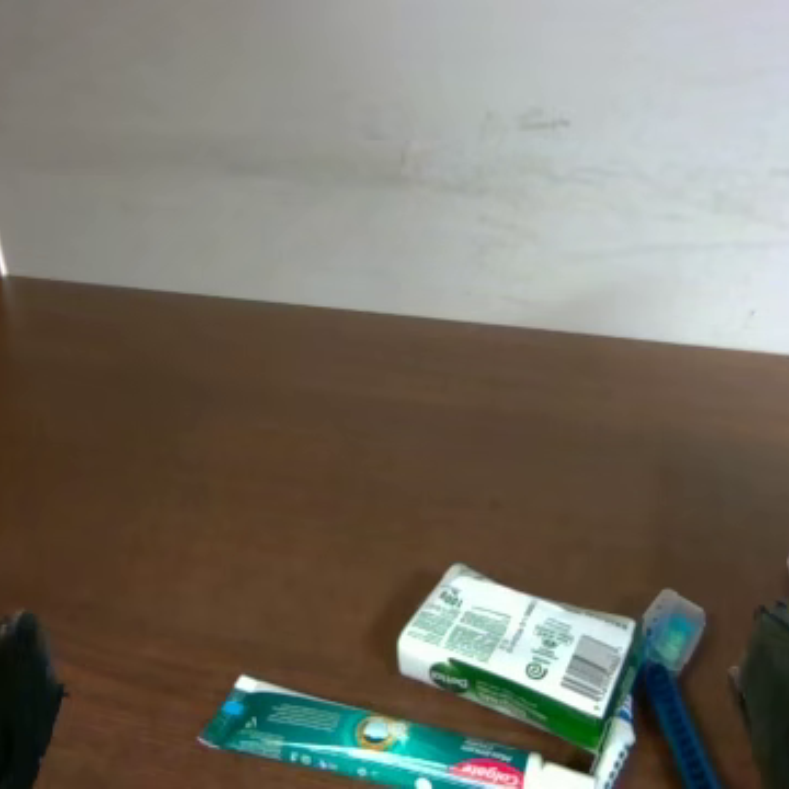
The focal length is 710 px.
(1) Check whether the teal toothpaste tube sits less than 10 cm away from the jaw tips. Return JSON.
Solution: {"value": false}
